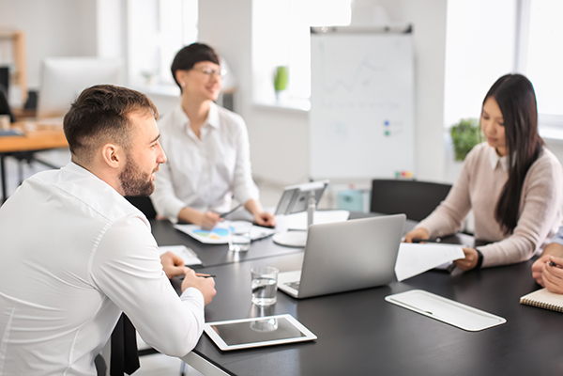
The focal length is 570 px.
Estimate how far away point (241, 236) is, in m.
1.965
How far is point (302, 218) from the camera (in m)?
2.387
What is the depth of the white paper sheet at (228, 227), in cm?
216.8
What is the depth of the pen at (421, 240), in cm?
210.5
